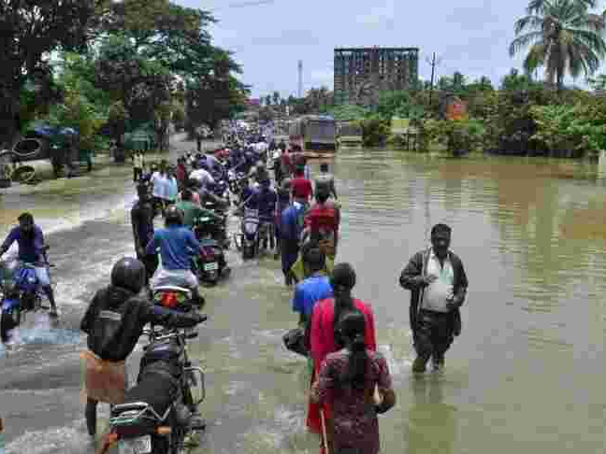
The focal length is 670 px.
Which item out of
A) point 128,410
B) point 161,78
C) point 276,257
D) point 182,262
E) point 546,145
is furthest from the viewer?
point 546,145

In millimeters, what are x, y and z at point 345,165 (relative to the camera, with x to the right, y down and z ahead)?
(2392, -3449, 38027)

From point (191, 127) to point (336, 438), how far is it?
58262mm

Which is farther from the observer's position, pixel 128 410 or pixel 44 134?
pixel 44 134

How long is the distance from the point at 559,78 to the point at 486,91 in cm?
2318

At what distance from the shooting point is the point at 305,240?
8737 mm

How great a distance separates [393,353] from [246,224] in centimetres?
495

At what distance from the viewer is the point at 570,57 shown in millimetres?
49418

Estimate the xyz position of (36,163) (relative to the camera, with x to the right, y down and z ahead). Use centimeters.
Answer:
(-1142, -274, 2861)

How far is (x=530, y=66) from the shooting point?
50679 millimetres

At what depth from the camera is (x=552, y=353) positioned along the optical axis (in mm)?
7382

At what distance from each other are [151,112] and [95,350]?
37.8m

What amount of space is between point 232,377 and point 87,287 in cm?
418

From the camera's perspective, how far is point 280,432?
17.4 feet

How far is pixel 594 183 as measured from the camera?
28.2 metres

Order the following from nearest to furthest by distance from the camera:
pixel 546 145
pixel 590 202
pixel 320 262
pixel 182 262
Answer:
1. pixel 320 262
2. pixel 182 262
3. pixel 590 202
4. pixel 546 145

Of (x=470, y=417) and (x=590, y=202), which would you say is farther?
(x=590, y=202)

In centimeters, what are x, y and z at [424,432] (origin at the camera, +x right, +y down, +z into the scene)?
(98, 167, 547)

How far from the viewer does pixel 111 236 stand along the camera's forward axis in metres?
14.0

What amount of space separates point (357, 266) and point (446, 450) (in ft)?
21.1

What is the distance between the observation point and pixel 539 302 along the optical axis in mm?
9516

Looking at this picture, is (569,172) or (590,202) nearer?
(590,202)

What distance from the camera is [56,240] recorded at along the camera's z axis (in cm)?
1371
